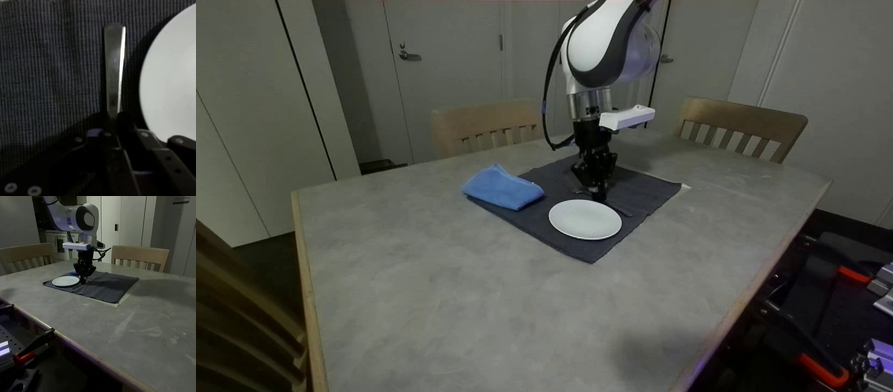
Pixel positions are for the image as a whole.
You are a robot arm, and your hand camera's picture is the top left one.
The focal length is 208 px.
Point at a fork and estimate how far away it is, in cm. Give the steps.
Position in the image: (114, 65)
Edges: (114, 23), (114, 118)
Span in pixels = 118 - 23 = 95 px
Physical span ≈ 7.6 cm
Distance from the camera = focal length · physical span / span in pixels = 208 · 7.6 / 95 = 16.6 cm
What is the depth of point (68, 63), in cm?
17.0
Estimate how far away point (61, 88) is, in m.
0.17
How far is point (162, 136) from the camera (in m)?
0.16
